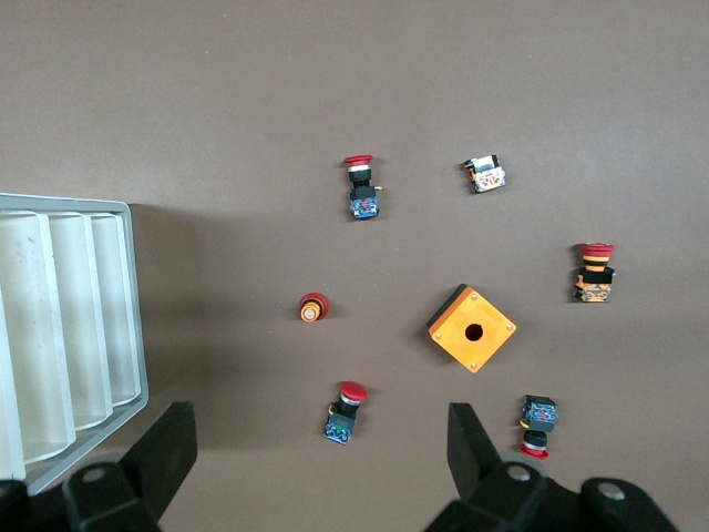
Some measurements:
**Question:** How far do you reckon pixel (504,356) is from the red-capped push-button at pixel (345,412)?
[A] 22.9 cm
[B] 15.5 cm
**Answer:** [A]

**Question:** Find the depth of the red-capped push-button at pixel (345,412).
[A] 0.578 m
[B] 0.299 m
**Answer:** [A]

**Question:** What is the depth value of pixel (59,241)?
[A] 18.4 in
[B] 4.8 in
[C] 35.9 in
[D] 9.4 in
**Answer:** [A]

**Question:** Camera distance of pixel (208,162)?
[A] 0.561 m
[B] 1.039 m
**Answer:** [A]

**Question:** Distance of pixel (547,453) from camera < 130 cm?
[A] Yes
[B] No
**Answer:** [A]

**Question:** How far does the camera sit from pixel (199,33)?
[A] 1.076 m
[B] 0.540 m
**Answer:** [B]

